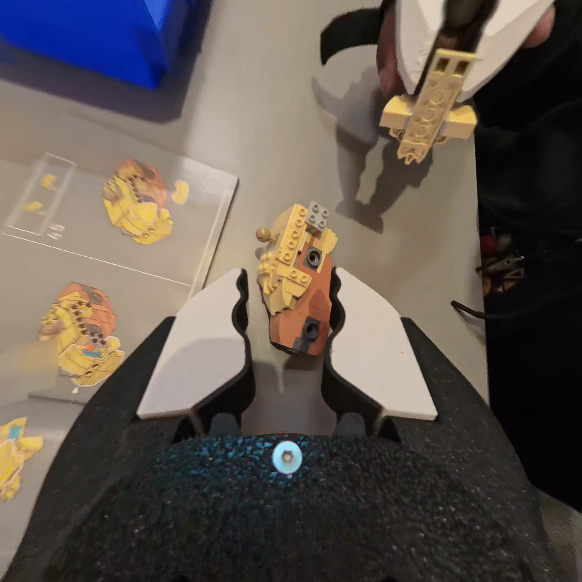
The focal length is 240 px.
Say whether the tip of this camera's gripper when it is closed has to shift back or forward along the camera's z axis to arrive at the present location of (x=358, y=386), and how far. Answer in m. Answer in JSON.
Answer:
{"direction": "back", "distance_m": 0.076}

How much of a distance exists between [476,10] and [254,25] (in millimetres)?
181

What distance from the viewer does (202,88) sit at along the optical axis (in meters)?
0.200

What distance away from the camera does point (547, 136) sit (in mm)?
218

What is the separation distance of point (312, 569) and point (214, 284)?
0.093 m

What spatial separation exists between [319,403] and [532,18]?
0.236 m

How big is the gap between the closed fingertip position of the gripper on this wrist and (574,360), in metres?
0.223

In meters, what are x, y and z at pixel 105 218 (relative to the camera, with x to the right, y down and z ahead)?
(-0.127, -0.050, 0.167)

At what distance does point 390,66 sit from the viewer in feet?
0.504

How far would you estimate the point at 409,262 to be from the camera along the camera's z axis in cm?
22.1

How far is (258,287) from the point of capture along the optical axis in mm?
187

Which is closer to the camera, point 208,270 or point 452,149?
point 208,270

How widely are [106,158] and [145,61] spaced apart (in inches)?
2.73

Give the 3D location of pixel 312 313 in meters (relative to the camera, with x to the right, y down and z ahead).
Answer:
(0.015, 0.016, 0.172)

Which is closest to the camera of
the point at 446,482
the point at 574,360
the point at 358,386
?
the point at 446,482

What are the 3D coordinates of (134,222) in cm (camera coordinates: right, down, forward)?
(-10.9, -4.8, 17.1)

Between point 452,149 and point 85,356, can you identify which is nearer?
point 85,356

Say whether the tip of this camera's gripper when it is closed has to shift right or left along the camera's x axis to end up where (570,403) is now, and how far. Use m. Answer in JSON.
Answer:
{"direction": "right", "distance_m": 0.212}

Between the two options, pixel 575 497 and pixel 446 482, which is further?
pixel 575 497

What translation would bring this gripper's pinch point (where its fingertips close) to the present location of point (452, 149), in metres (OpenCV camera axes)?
(0.167, -0.134, 0.108)

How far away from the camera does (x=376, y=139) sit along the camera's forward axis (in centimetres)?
23.2

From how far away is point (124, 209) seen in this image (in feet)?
0.560

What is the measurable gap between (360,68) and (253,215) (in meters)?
0.191

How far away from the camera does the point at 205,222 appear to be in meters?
0.182

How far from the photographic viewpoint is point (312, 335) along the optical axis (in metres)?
0.169

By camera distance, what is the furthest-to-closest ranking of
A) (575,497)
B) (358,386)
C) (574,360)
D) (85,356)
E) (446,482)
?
(575,497), (574,360), (85,356), (358,386), (446,482)

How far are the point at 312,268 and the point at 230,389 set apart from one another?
12.0 cm
